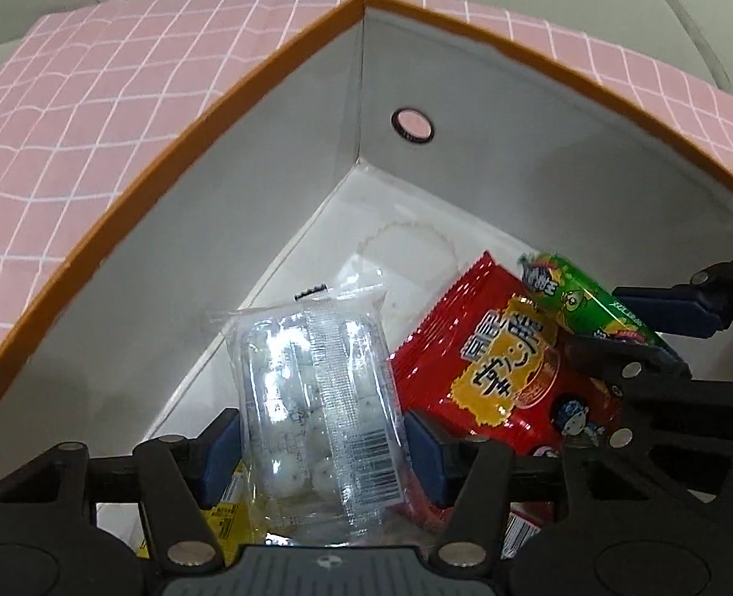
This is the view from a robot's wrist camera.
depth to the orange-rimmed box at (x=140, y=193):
12 cm
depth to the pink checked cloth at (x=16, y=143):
27 cm
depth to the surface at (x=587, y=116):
16 cm
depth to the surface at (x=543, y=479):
9 cm
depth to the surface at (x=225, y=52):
31 cm
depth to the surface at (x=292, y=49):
14 cm
